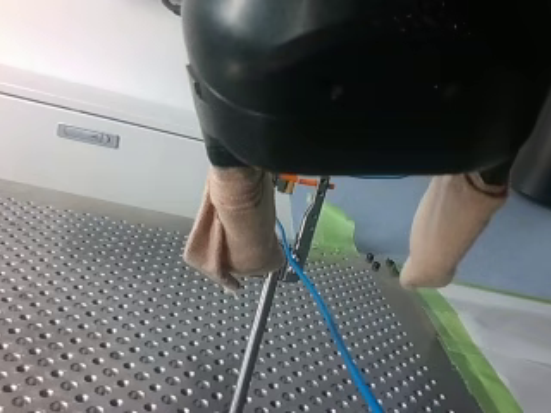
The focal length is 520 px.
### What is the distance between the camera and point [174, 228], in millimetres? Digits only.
624

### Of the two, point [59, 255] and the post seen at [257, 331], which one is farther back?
point [59, 255]

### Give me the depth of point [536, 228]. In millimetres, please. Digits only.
1005

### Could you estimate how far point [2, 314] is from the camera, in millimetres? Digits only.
386

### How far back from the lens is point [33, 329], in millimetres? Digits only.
382

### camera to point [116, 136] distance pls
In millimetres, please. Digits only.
1070

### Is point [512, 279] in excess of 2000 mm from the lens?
No

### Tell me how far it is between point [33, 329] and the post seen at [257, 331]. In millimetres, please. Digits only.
180

